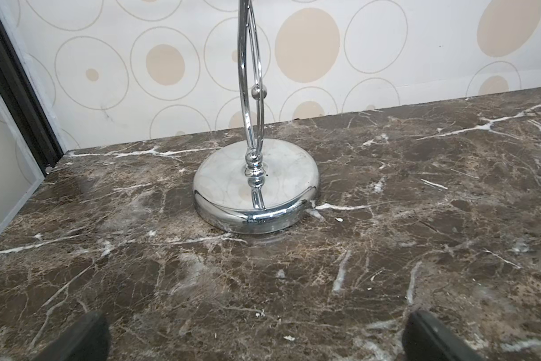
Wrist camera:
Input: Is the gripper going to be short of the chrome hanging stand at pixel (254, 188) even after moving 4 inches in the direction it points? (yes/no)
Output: yes
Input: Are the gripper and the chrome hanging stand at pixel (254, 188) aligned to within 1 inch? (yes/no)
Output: no
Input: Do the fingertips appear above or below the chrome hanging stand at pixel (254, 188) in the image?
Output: below
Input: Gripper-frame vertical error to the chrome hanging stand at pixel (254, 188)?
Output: down: 3.1 inches
